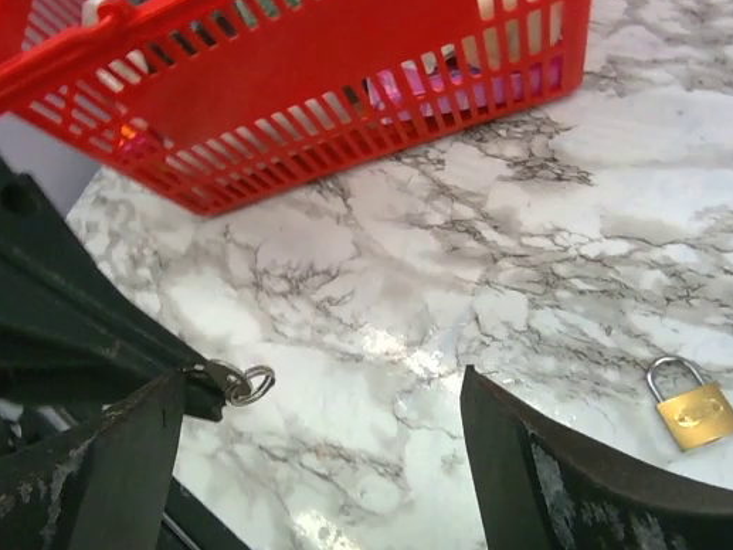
**Question:** Could you tell me how far to the left or right the brass padlock is from the fingers? In inches, please. Roughly is fine. Positive means right.
**Answer:** 9

**Question:** If the gripper moves 1.3 inches in the direction it points, is it still short of the brass padlock, or not?
**Answer:** Yes

